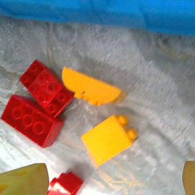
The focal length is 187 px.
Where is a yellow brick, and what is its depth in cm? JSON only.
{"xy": [107, 139], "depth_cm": 16.9}
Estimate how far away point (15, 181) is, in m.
0.071
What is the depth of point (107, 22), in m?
0.179
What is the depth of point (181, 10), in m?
0.138
